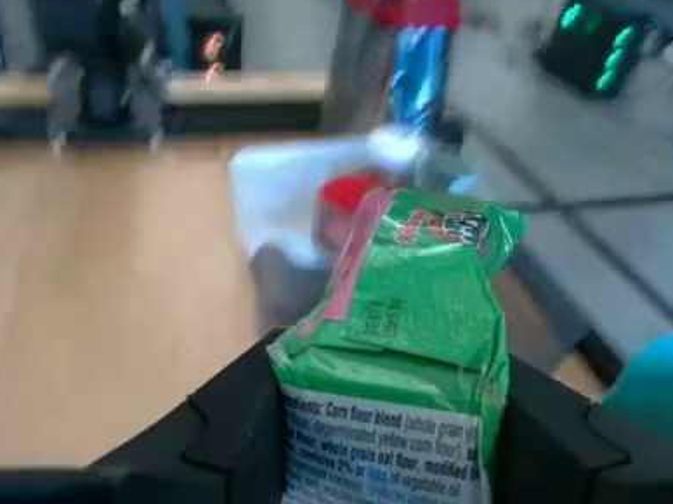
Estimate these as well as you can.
Is the spot at pixel (490, 433) in front of the spot at pixel (207, 182), as seen from the camera? Write 1 for yes and 0 for no.
1
Is the spot at pixel (503, 108) in front of the spot at pixel (132, 33), as seen from the camera? Write 1 for yes and 0 for no.
0
Is the spot at pixel (6, 411) in front of the spot at pixel (448, 421), as seen from the camera? Write 1 for yes and 0 for no.
0
If I'm looking through this camera, how far away is the spot at pixel (125, 193)? (in inches)
22.2
Estimate the distance that separates the spot at pixel (490, 433) and the spot at pixel (6, 411). (in inches)
14.5
In three-dimensional space, how far apart are the spot at pixel (125, 193) and the spot at pixel (207, 182)? (in inches)
3.3
